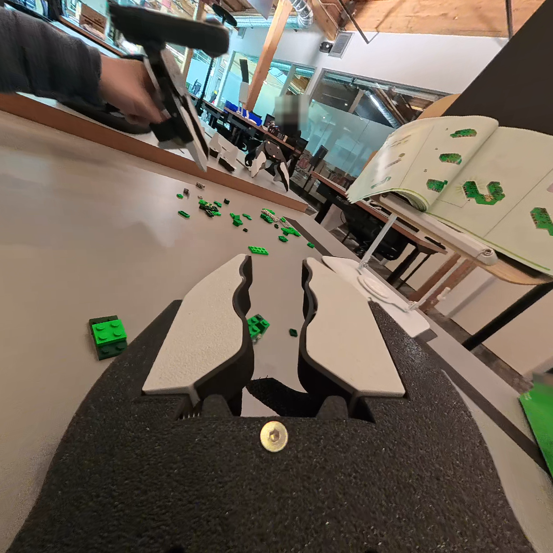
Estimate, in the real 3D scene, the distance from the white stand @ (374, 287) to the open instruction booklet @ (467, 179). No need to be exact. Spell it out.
two hundred thirty-three millimetres
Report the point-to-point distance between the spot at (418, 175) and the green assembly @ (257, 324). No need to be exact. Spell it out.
three hundred fifty-four millimetres
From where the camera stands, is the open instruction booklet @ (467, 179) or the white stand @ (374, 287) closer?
the open instruction booklet
